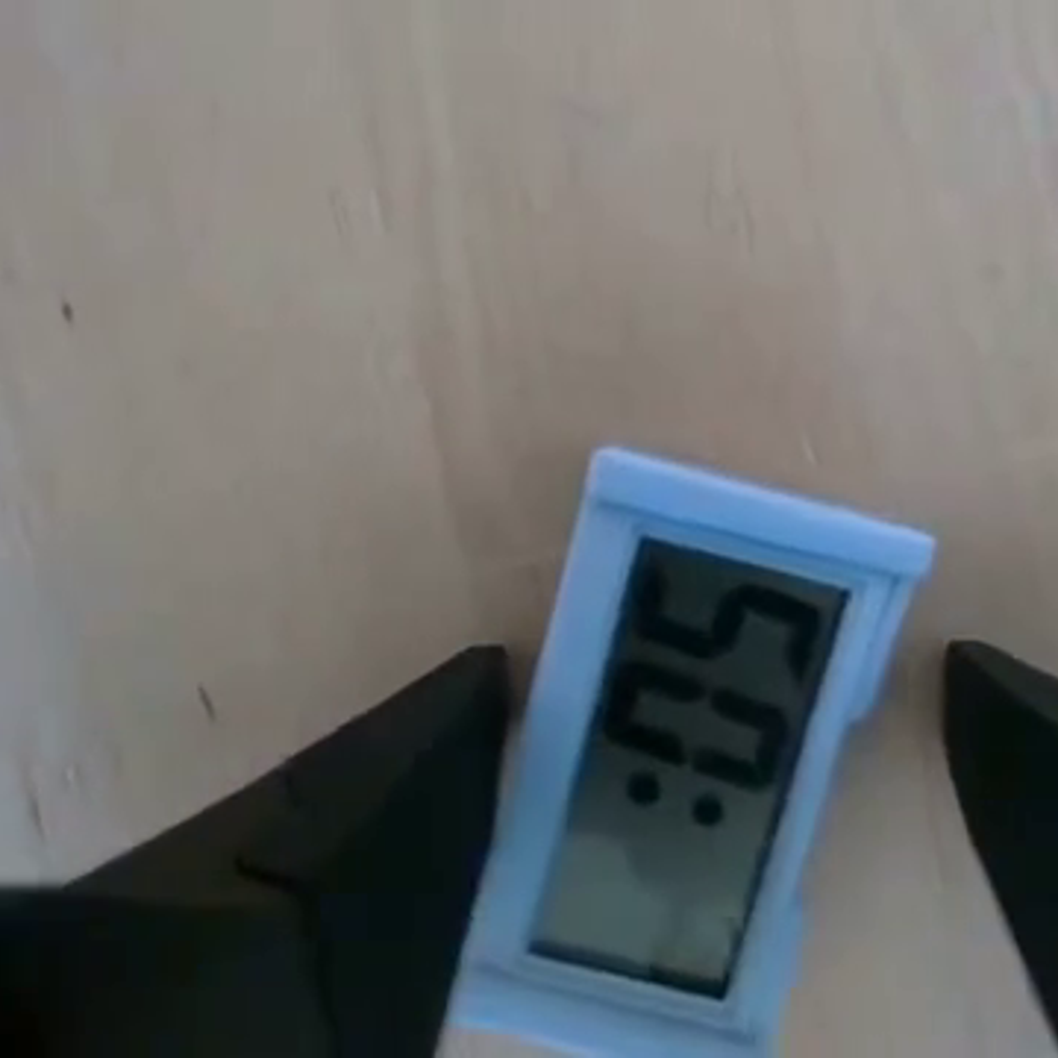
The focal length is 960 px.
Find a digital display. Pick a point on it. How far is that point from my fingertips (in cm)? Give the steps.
Where the fingertips would meet: at (737, 686), depth ≈ 10.9 cm
Digital display: at (724, 621), depth ≈ 9.4 cm
Ahead = object depth - fingertip depth = 9.4 - 10.9 = -1.5 cm
Right of the fingertips ≈ -0.3 cm
Down from the fingertips ≈ -0.9 cm
Straight-line distance = sqrt(ahead^2 + right^2 + down^2) = sqrt((-1.5)^2 + (-0.3)^2 + (-0.9)^2) = 1.8 cm
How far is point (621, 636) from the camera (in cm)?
9.4
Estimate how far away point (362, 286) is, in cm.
10.3
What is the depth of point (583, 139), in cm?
10.0
